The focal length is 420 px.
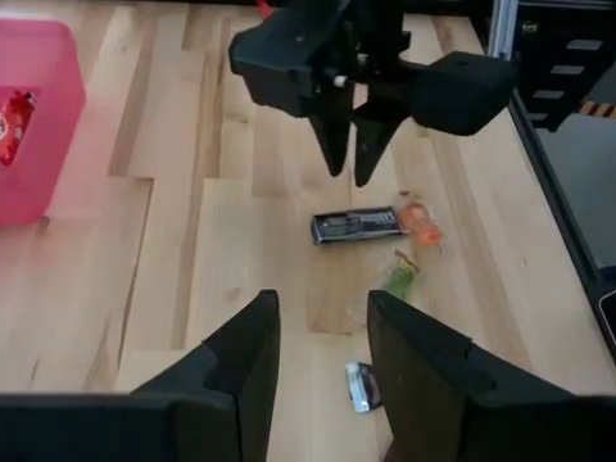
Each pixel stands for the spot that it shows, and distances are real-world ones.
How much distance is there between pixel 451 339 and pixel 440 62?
0.643 feet

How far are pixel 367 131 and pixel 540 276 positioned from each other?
20.0cm

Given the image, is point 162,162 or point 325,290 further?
point 162,162

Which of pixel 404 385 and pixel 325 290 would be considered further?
pixel 325 290

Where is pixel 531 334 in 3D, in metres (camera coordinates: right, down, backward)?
(0.170, 0.079, -0.323)

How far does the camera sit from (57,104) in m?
0.339

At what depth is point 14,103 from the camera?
1.173 feet

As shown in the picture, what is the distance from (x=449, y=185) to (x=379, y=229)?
9.5 centimetres

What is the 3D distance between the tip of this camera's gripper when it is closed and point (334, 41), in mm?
153

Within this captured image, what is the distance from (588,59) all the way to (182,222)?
629 mm

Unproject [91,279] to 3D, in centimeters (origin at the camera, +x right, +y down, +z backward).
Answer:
(-16.6, 3.7, -30.9)

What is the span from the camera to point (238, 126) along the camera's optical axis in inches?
16.11

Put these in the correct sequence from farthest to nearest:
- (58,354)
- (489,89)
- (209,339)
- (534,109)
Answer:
(534,109) → (58,354) → (489,89) → (209,339)

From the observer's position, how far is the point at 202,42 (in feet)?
1.555

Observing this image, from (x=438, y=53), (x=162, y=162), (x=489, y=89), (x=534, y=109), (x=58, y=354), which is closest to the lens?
(x=489, y=89)

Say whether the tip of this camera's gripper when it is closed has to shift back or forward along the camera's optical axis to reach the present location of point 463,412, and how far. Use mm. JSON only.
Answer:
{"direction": "back", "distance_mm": 49}

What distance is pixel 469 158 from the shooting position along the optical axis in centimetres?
41.7

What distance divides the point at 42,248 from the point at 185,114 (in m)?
0.182

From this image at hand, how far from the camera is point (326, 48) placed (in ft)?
0.682

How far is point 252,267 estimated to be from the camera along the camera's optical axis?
1.080 feet

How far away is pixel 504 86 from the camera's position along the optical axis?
0.739ft

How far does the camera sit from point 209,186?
0.367m

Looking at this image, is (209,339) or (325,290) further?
(325,290)

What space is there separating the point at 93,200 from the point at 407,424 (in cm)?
34.0

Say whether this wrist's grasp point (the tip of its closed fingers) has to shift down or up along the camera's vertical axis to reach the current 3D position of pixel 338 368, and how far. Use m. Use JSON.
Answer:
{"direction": "down", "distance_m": 0.077}

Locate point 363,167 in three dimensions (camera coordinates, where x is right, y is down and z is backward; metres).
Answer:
(0.040, -0.046, -0.301)

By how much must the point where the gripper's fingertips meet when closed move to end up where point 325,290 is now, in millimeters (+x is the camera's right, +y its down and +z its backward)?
(8, 26, -215)
